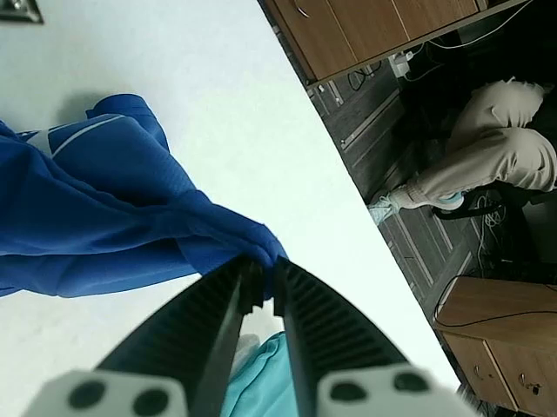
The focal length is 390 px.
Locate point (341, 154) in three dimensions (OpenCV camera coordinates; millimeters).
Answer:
(207, -209, 1498)

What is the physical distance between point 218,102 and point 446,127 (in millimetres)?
1488

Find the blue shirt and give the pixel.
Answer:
(96,208)

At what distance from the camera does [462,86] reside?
162.5 centimetres

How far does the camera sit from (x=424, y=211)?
1.750 m

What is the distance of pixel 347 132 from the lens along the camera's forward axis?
1.525 meters

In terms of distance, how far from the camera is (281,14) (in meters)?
1.308

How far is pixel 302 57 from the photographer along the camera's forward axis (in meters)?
1.365

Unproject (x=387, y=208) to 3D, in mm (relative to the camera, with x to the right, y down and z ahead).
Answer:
(391, -3, 1530)

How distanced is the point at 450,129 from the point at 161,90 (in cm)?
137.9

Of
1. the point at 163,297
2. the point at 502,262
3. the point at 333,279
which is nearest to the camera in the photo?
the point at 163,297

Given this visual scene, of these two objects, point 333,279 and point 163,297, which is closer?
point 163,297

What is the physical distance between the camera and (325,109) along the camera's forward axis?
1.465m

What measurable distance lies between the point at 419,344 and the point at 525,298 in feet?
4.363

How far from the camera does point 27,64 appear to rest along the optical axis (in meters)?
0.274

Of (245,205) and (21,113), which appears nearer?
(21,113)

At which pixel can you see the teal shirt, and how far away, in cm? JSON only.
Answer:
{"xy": [262, 383], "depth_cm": 29.9}

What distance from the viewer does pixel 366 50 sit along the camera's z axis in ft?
3.878

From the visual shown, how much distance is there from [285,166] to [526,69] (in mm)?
1445
